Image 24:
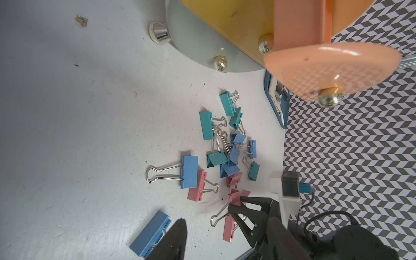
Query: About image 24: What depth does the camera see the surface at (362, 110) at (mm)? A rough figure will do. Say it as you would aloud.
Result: six hundred sixty-six millimetres
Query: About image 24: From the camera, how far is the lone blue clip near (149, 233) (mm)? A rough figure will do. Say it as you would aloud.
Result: one hundred ninety-four millimetres
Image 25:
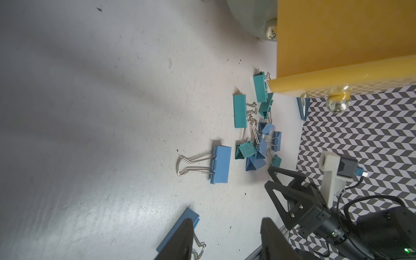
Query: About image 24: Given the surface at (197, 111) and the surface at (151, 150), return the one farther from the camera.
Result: the surface at (197, 111)
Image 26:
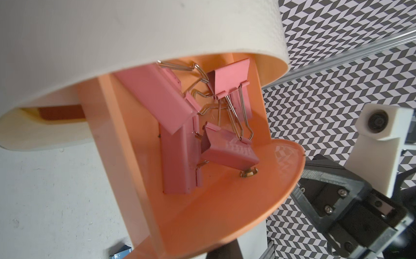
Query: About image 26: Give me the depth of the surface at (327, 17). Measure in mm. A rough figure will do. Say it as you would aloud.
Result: four hundred ninety-four millimetres
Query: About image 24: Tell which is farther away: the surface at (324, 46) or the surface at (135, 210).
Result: the surface at (135, 210)
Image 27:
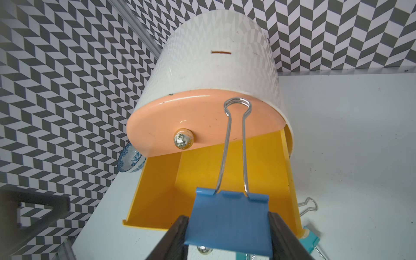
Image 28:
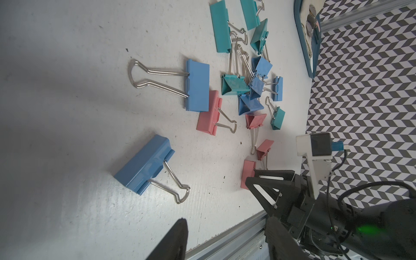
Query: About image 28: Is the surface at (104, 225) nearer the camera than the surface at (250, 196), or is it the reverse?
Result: the surface at (104, 225)
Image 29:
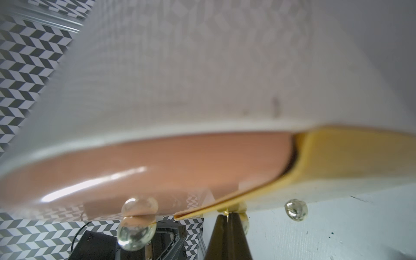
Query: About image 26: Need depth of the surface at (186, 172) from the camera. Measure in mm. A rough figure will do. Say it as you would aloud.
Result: one hundred sixteen millimetres
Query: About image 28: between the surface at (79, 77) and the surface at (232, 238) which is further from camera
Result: the surface at (232, 238)
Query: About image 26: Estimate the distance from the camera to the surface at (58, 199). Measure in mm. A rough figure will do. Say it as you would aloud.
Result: one hundred ninety-eight millimetres
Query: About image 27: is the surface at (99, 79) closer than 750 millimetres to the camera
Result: yep
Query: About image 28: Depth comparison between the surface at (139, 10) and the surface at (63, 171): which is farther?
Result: the surface at (139, 10)
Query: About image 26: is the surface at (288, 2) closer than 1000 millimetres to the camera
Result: yep
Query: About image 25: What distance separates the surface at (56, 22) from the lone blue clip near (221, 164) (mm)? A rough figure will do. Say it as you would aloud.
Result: one hundred ninety millimetres
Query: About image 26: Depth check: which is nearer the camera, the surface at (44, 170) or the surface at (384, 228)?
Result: the surface at (384, 228)
